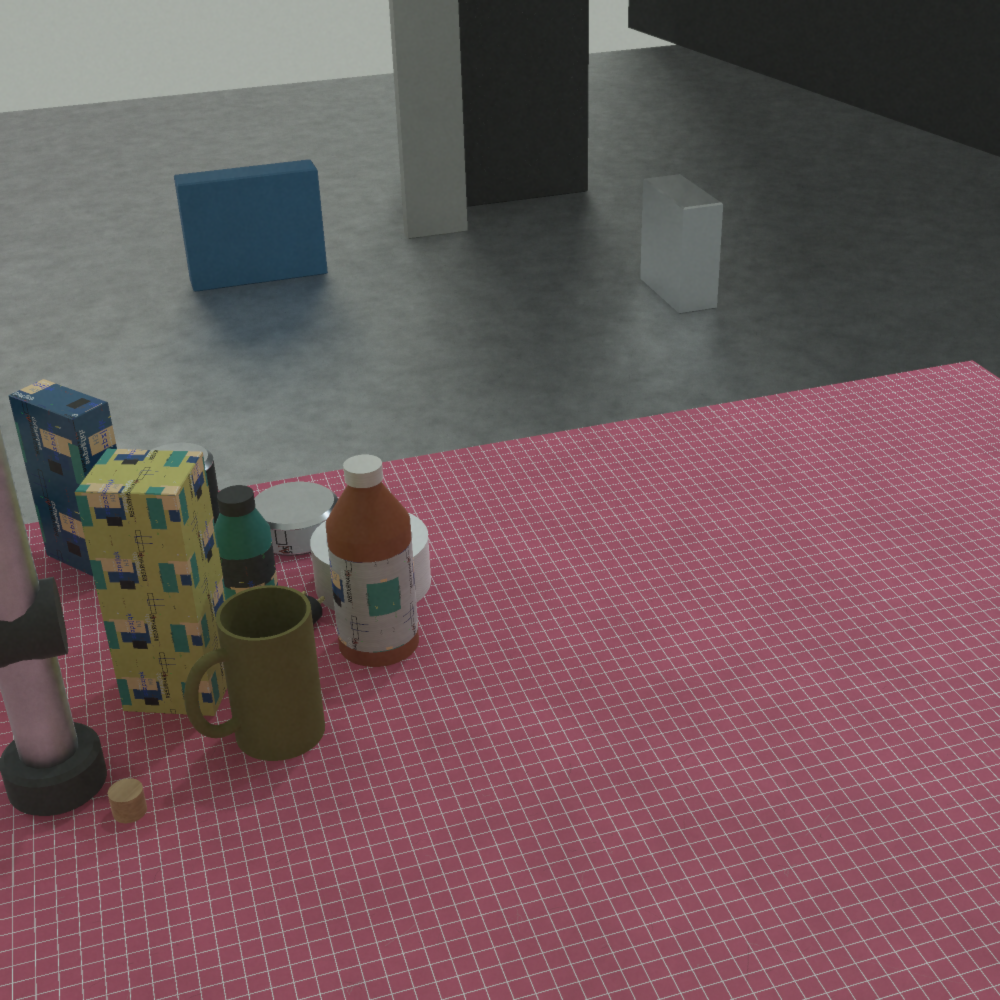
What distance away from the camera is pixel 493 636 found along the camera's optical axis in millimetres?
1123

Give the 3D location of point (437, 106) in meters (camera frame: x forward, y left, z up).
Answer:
(3.600, 0.169, 1.062)

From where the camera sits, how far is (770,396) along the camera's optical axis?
1.49m

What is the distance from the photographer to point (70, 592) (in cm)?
119.7

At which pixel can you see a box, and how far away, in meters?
(61, 459), 1.159 meters

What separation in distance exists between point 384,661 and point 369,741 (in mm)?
92

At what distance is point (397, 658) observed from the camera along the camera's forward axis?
109.4cm

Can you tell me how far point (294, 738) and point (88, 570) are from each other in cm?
33.6

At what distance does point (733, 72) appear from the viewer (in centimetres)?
531.9

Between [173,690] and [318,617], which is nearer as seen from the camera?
[173,690]

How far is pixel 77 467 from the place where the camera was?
1150 millimetres

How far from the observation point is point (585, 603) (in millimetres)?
1161

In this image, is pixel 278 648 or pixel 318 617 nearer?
pixel 278 648

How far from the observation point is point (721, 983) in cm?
81.5

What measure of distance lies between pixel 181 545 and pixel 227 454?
5.823ft

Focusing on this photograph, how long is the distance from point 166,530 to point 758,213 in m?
3.19

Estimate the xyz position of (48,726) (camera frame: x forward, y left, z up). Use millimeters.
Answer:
(931, 315, -158)

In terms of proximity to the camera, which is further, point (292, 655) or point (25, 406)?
point (25, 406)
